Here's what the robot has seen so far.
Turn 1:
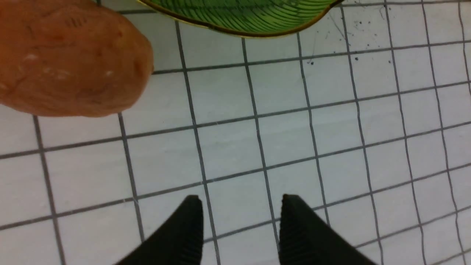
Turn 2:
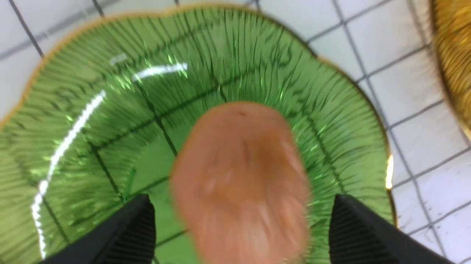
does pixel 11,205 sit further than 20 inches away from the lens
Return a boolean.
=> false
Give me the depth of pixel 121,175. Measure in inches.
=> 9.0 inches
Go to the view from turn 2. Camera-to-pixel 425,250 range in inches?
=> 3.2 inches
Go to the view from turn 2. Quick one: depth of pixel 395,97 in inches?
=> 9.4 inches
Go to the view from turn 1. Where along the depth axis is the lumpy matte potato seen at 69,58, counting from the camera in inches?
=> 5.9 inches
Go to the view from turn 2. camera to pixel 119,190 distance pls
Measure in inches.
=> 9.0 inches
